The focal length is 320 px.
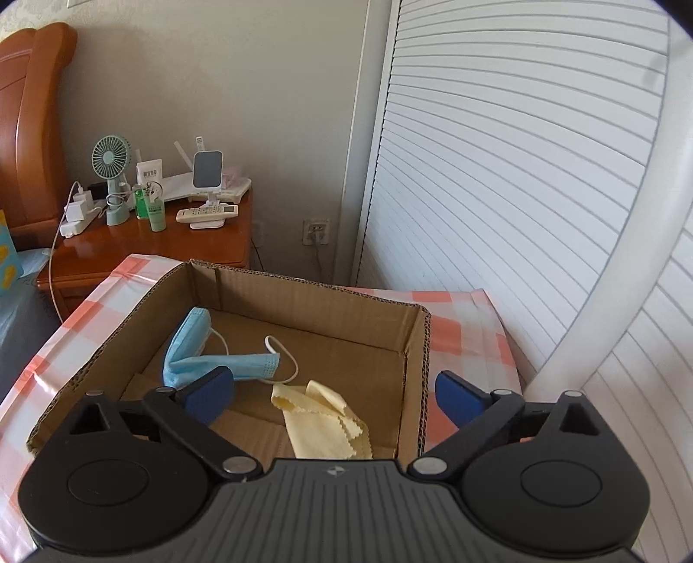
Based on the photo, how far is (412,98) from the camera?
584mm

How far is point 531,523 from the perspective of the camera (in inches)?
1.54

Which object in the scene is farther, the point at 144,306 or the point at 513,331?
the point at 513,331

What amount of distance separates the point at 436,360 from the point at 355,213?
28.21 inches

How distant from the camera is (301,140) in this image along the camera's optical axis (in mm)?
807

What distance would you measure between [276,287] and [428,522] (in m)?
0.277

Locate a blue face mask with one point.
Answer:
(204,355)

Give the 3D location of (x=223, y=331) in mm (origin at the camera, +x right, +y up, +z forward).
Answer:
(-118, -37, 319)

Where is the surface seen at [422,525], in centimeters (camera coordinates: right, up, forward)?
(1.4, -3.9, 4.4)

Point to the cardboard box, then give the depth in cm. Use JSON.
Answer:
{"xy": [303, 312], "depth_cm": 31.7}

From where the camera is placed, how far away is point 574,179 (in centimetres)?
25.6

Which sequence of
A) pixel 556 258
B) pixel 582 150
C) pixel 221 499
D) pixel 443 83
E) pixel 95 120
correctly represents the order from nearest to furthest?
pixel 221 499 → pixel 582 150 → pixel 556 258 → pixel 443 83 → pixel 95 120

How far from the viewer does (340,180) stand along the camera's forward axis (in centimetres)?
91.0

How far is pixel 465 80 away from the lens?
0.403 meters

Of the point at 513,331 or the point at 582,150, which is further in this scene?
the point at 513,331

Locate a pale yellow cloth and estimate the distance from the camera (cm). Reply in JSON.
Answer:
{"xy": [323, 422], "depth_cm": 23.0}

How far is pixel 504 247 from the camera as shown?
38.9cm

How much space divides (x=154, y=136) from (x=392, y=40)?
2.179 ft

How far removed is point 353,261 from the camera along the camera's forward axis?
1072 mm

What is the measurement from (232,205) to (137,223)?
0.758 feet
